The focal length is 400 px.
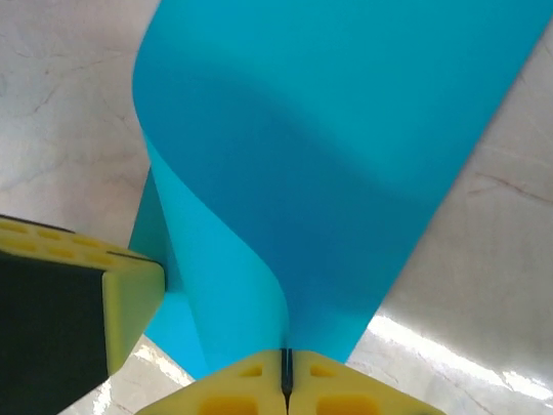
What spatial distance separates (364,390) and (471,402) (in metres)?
0.058

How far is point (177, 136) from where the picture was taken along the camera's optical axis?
14.3 cm

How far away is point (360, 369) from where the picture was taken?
0.402 feet

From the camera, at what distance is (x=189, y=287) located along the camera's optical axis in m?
0.149

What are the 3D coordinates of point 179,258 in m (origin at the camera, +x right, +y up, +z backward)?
(-0.036, -0.019, -0.150)

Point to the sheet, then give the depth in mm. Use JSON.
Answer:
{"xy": [338, 128], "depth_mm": 113}

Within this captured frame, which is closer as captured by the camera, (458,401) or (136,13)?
(458,401)

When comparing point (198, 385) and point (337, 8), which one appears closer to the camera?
point (198, 385)

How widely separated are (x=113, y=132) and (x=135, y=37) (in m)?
0.037

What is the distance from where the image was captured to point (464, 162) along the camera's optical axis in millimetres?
101

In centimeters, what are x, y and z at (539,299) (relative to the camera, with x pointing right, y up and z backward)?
(6.5, -2.3, -9.7)

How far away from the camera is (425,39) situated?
0.100 meters

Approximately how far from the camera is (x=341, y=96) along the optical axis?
112mm

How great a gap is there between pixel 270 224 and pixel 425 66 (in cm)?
6.3

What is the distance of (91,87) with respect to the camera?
0.537ft

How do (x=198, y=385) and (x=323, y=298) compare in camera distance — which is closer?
(x=198, y=385)

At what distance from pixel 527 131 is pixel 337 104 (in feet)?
0.156

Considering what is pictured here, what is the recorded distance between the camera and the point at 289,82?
0.390ft
